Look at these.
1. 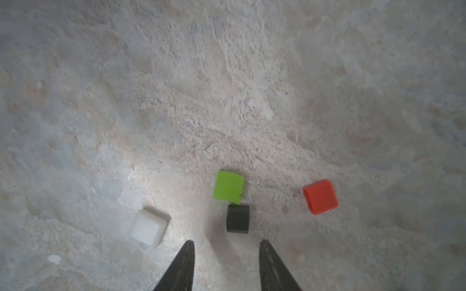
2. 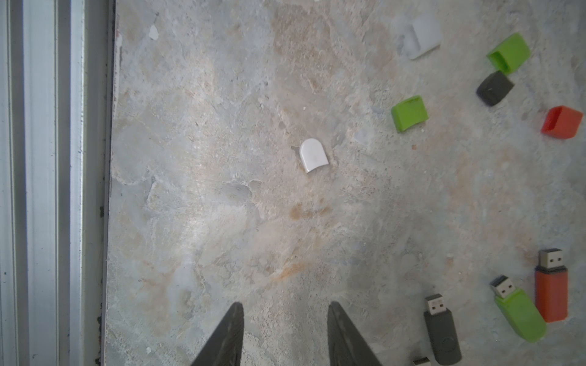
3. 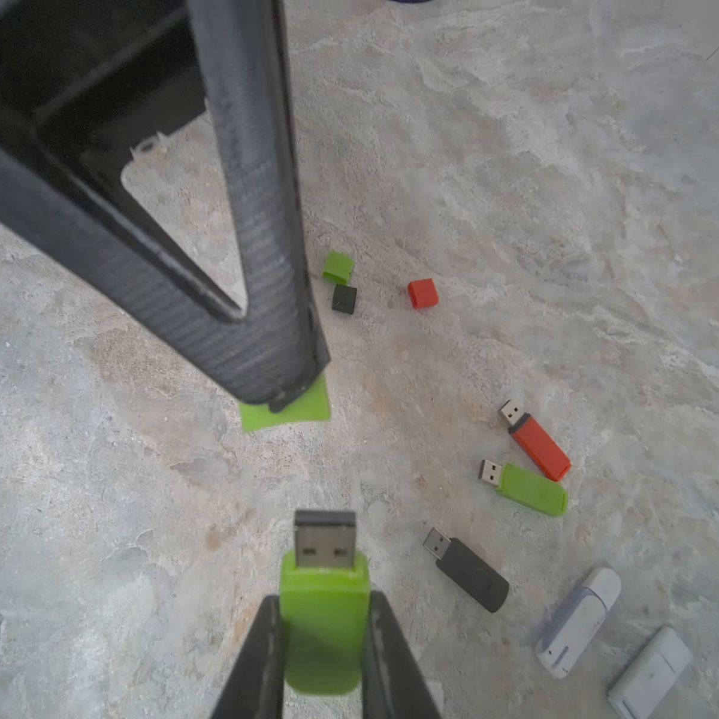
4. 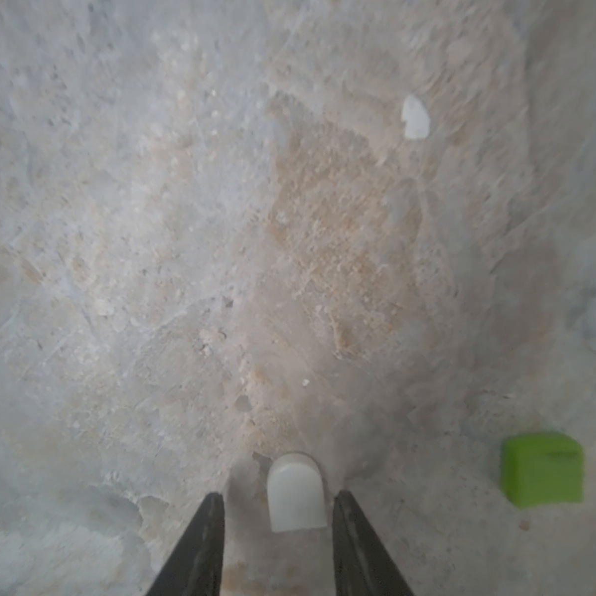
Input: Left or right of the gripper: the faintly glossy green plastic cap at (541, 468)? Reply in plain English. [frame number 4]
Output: The faintly glossy green plastic cap at (541, 468)? right.
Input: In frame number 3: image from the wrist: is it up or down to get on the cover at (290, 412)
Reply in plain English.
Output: Should be up.
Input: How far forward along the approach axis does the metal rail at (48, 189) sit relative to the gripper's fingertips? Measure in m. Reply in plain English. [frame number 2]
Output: I'd say 0.068 metres.
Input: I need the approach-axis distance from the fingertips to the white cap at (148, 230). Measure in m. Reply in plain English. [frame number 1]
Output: 0.016 metres forward.
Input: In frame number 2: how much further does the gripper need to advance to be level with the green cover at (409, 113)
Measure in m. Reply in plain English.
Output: I'd say 0.089 metres.
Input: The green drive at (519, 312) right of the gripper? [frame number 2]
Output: Yes
